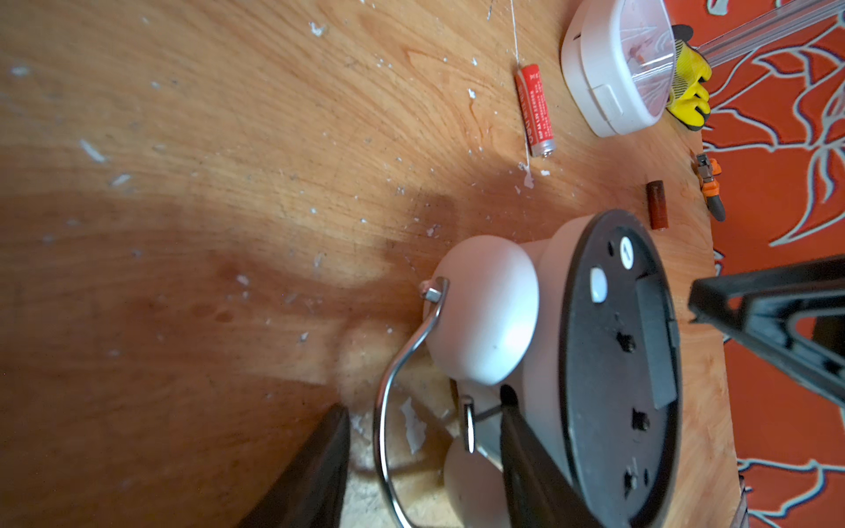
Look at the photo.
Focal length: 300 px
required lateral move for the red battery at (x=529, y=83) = right
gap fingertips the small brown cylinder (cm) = 33
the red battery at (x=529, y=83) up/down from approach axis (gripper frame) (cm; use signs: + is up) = 9
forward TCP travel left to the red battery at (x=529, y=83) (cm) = 13
